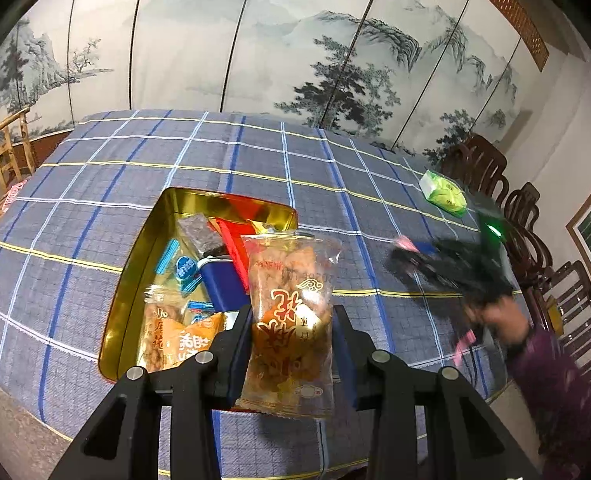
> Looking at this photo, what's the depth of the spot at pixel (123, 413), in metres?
About 0.044 m.
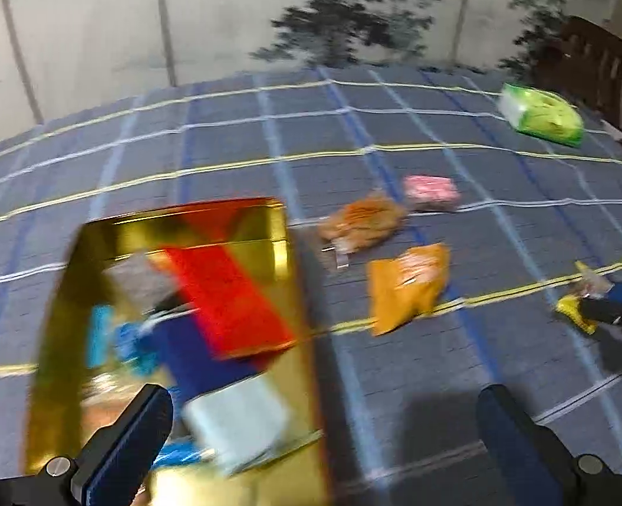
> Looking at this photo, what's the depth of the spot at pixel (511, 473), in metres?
About 0.072 m.
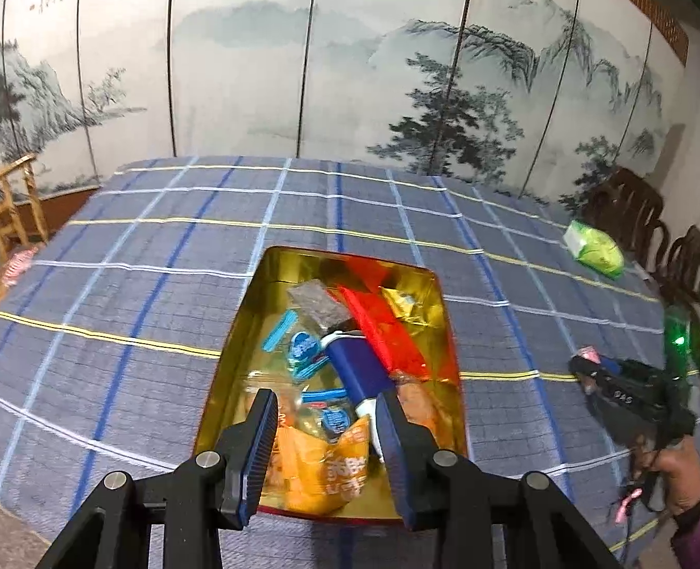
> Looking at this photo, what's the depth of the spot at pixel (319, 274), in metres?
About 0.329 m.
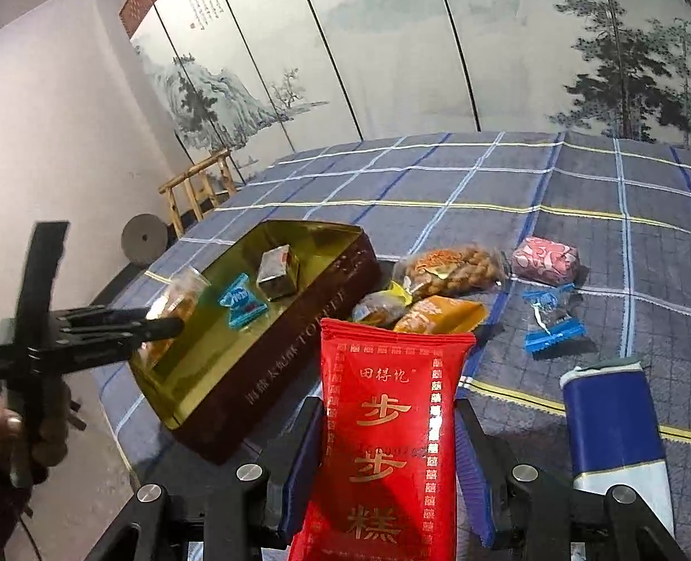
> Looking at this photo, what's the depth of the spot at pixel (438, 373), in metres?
About 0.111 m.
